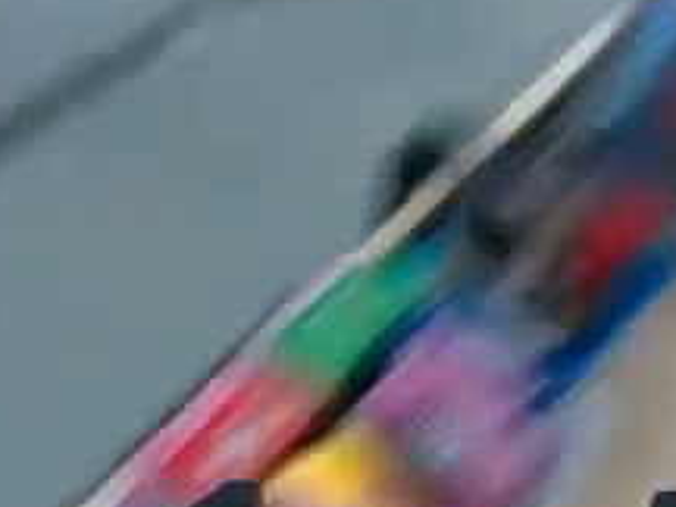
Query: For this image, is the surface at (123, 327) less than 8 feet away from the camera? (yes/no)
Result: Yes
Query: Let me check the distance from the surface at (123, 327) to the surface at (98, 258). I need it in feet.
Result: Approx. 0.5 feet
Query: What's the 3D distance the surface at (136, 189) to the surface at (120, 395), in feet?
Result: Approx. 1.5 feet
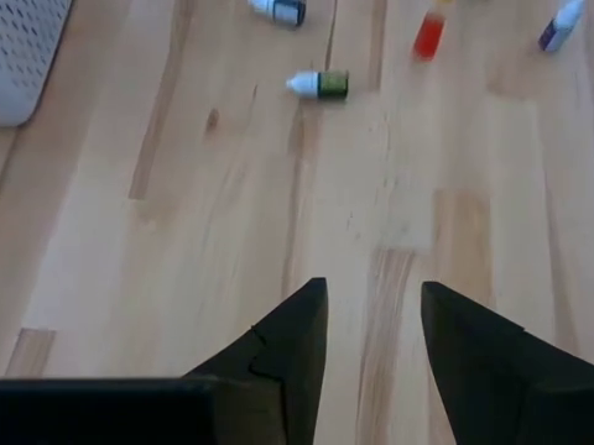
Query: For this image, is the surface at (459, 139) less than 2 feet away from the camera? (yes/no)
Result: Yes
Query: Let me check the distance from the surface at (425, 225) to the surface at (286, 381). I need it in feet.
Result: Approx. 0.8 feet
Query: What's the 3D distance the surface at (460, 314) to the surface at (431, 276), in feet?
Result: Approx. 0.6 feet
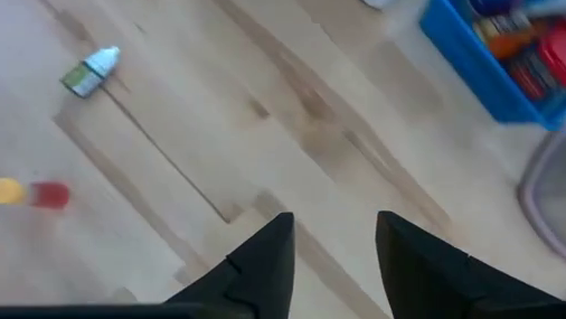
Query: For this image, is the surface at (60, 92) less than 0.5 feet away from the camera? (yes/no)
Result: No
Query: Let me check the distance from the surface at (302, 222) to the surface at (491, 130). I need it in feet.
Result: Approx. 0.6 feet
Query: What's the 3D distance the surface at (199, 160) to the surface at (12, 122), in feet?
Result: Approx. 0.5 feet
